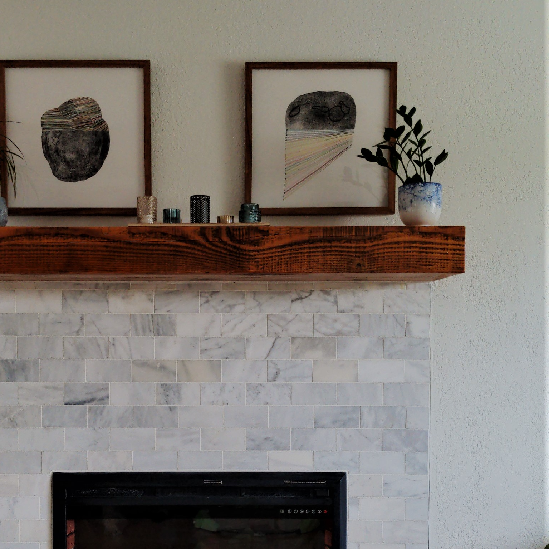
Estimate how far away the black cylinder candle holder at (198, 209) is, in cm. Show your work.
Edges: (200, 194), (200, 223)
Physical span: about 8.3 cm
Span in pixels = 223 - 194 = 29 px
Focal length: about 620 px
Depth = focal length * physical span / span in pixels = 620 * 8.3 / 29 = 177.4 cm
